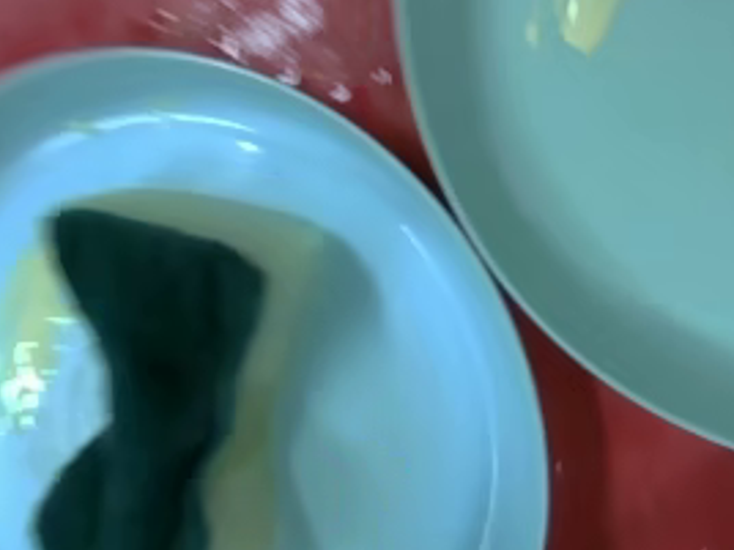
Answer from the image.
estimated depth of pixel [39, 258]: 231 millimeters
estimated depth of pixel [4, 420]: 243 millimeters
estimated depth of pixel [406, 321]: 203 millimeters
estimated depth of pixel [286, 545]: 221 millimeters
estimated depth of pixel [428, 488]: 209 millimeters
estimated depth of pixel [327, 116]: 185 millimeters
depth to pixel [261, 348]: 198 millimeters
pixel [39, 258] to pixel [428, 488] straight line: 115 millimeters
